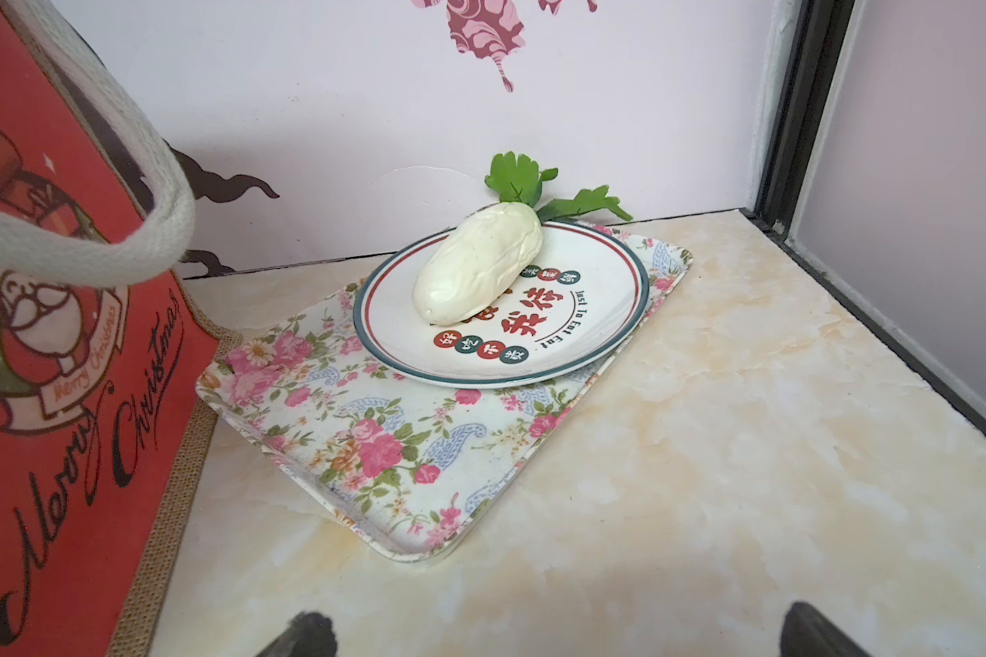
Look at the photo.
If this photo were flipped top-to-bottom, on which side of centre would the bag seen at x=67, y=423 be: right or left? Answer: left
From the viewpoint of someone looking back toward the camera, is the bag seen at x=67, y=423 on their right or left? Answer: right
